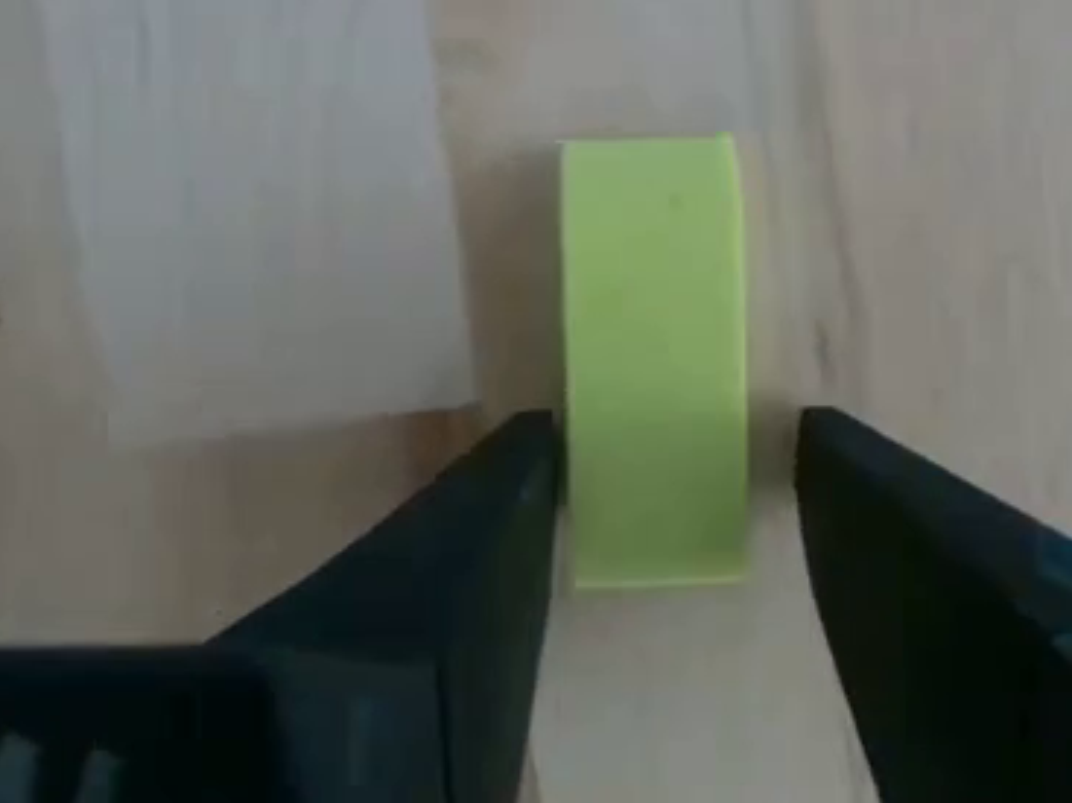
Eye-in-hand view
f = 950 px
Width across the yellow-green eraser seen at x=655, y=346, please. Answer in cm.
2 cm
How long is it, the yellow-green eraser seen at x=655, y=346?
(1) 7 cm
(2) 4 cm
(2)
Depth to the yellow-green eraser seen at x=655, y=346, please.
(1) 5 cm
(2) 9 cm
(2)
